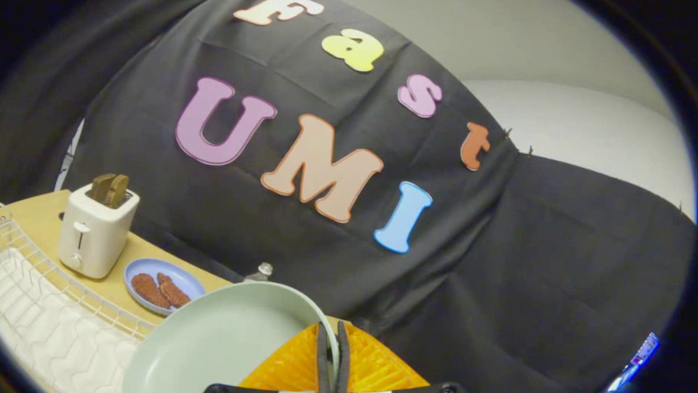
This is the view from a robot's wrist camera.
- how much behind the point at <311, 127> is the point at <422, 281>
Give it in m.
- 0.197 m
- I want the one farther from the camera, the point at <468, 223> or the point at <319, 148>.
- The point at <468, 223>
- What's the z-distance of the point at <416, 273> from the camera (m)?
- 0.992 m
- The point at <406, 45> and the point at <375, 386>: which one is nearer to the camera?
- The point at <375, 386>
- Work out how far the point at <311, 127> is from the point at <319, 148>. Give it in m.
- 0.086 m
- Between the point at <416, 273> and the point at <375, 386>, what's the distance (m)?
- 1.011 m
